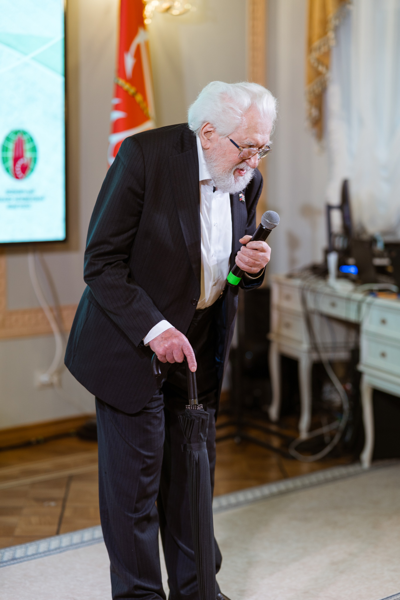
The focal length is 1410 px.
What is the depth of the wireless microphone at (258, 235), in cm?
394.0
